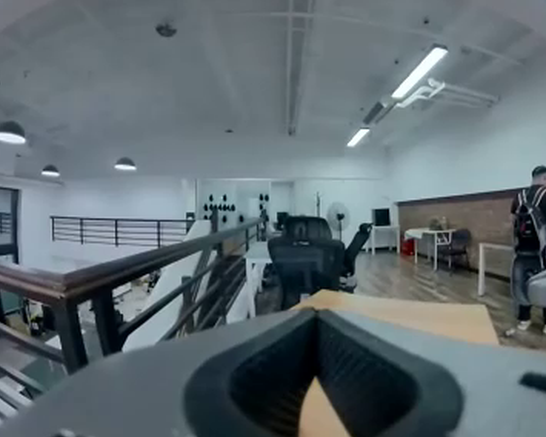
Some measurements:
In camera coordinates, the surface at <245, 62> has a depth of 3.1 m.
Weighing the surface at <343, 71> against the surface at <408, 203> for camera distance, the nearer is the surface at <343, 71>.
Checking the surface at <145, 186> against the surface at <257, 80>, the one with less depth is the surface at <257, 80>.
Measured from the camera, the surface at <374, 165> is 5.0 m away.
